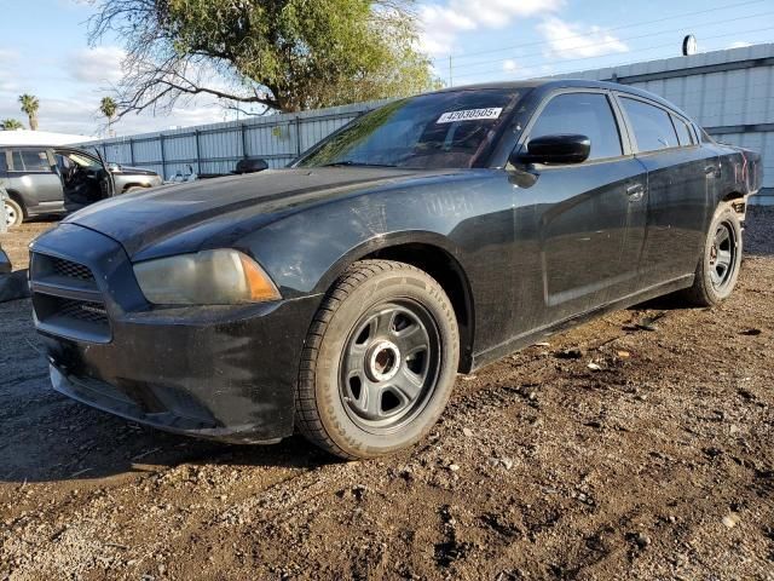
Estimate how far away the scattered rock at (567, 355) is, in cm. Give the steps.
Edges: (554, 356), (583, 353)
Real size ≈ 17.8 cm
Size in the image = √((583 − 554)² + (356 − 353)²) = 29 px
Focal length ≈ 630 px
Depth = focal length × real size / size in the image = 630 × 17.8 / 29 = 386.7 cm
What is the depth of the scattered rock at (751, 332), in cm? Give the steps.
Edges: (740, 332), (762, 332)
Real size ≈ 15.1 cm
Size in the image = 762 − 740 = 22 px
Depth = focal length × real size / size in the image = 630 × 15.1 / 22 = 432.4 cm
